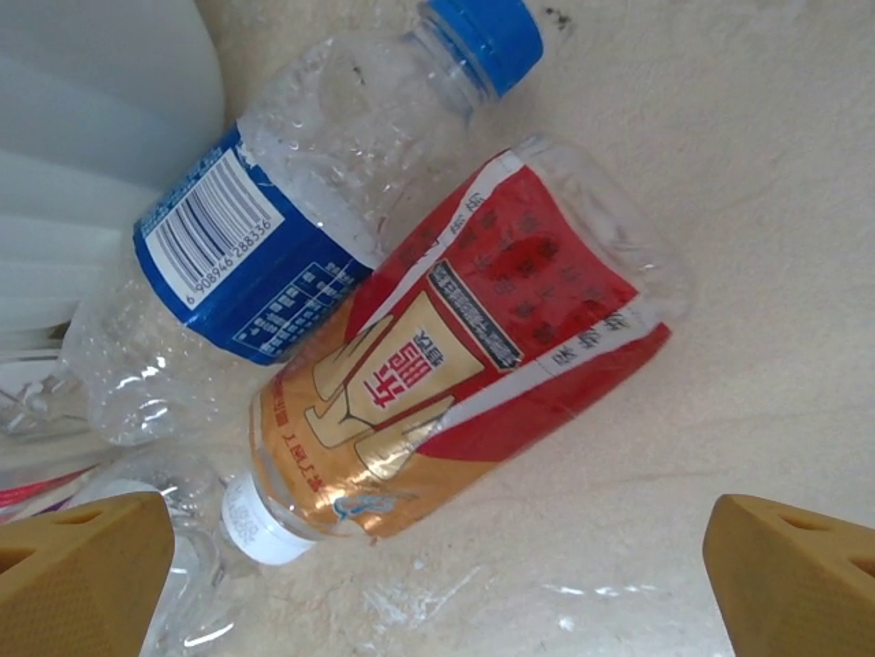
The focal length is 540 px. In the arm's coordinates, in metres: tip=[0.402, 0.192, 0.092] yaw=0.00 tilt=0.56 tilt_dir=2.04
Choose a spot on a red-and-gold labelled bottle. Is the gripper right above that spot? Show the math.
Red-and-gold labelled bottle: at (451, 368)
Spot straight below the gripper: (469, 483)
Offset right in the picture ≈ -0.002 m
Offset up in the picture ≈ 0.025 m
Picture right, in the arm's axes = (cos(yaw), sin(yaw)) = (cos(0.00), sin(0.00)) = (1.000, 0.000)
Picture up, in the arm's axes = (-sin(yaw), cos(yaw)) = (0.000, 1.000)
Move = offset right × picture right + offset up × picture up = -0.002 × (1.000, 0.000) + 0.025 × (0.000, 1.000) = (-0.002, 0.025) m
Target = tip + move = (0.402, 0.192) + (-0.002, 0.025) = (0.400, 0.217) m
Length of the move = √((-0.002)² + 0.025²) = 0.025 m
Lined up (within 0.02 m)? 0.025 ≥ 0.02, so no
